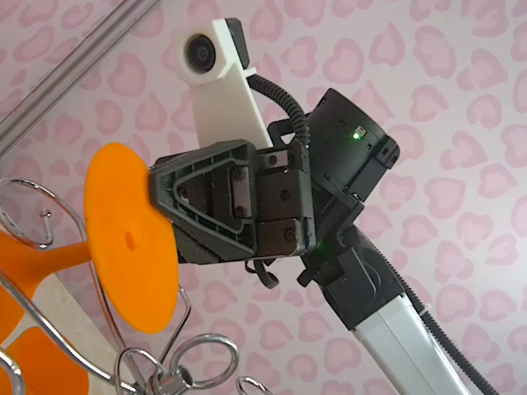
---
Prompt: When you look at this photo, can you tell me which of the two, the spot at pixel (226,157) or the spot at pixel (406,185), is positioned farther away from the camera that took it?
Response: spot at pixel (406,185)

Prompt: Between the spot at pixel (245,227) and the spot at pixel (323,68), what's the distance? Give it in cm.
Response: 59.7

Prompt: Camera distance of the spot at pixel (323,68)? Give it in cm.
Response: 81.1

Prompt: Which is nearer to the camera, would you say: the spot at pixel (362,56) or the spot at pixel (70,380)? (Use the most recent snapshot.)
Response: spot at pixel (70,380)

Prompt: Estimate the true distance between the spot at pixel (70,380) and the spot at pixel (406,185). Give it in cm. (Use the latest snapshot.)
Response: 62.7

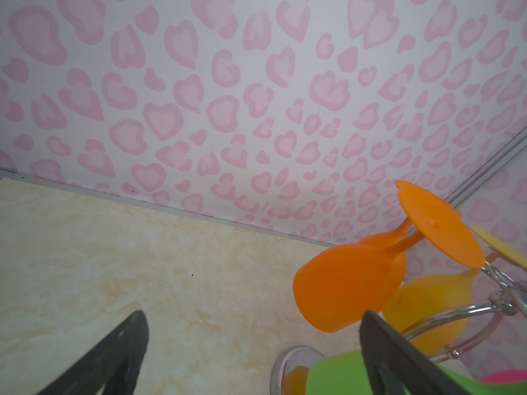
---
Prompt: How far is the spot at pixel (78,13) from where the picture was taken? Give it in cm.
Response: 31.4

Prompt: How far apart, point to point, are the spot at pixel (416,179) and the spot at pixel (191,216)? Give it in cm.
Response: 66.4

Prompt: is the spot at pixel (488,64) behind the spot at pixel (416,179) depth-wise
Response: no

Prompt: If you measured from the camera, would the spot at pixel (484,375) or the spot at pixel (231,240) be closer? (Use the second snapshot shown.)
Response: spot at pixel (231,240)

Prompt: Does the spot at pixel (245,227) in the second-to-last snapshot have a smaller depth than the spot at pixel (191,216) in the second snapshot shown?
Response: yes

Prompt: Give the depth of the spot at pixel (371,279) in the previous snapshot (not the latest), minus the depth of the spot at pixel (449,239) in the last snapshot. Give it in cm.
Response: 18.7

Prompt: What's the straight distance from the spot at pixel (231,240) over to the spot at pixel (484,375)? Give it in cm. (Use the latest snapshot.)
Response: 78.2

